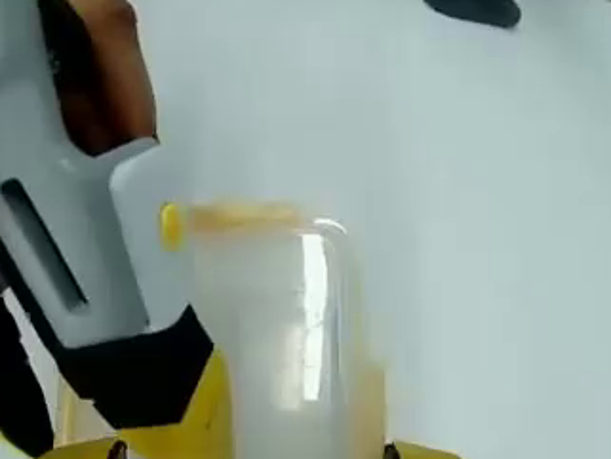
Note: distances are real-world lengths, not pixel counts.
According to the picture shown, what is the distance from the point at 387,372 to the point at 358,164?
127mm

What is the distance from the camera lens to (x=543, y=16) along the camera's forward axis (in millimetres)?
347

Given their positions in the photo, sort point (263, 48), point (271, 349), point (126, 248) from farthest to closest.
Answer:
point (263, 48) → point (271, 349) → point (126, 248)

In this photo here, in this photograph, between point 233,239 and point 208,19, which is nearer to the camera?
point 233,239

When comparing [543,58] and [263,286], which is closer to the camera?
[263,286]

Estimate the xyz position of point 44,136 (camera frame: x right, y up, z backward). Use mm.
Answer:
(-37, 14, -48)

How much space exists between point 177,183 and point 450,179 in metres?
0.18

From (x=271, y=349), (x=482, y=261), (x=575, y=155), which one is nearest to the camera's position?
(x=271, y=349)

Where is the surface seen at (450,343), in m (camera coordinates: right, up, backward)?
(0.080, -0.060, -0.201)

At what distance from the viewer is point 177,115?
278mm

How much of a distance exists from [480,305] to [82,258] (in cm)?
20.8

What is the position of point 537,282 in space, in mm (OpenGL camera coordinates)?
(143, -30, -215)

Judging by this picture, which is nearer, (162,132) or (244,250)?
(244,250)

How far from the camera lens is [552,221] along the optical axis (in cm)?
23.3

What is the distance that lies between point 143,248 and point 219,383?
44mm

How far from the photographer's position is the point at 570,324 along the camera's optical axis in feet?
0.66

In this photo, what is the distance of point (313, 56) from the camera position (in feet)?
0.99

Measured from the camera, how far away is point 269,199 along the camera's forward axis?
0.792ft

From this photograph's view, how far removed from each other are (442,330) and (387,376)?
0.04 meters

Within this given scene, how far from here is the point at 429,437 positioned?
179mm

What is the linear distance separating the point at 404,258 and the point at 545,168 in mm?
137

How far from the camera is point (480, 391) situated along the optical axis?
0.19 meters

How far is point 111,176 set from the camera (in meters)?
0.05
